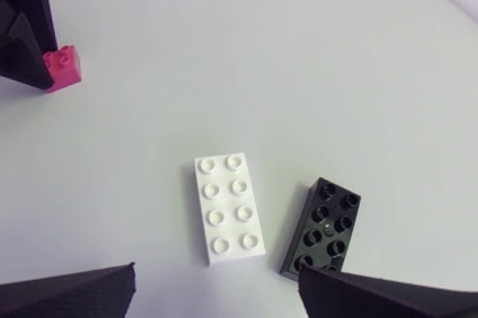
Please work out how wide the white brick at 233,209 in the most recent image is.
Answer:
approx. 0.030 metres
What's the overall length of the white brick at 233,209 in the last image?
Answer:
approx. 0.062 metres
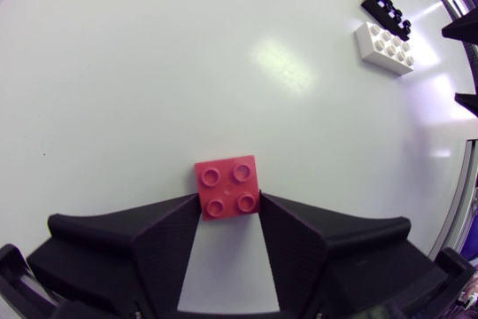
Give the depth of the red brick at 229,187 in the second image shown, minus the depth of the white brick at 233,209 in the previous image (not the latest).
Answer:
-0.071 metres
